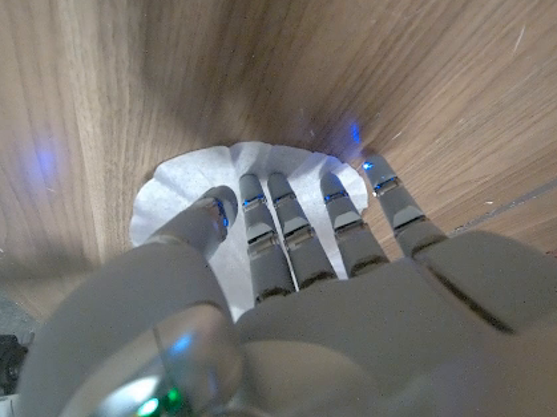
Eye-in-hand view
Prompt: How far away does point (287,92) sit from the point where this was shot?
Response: It's 13.5 centimetres away.

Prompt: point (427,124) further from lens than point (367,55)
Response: yes

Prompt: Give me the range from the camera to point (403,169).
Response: I'd say 20.6 centimetres.

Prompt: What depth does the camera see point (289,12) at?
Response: 10.6 centimetres, roughly.

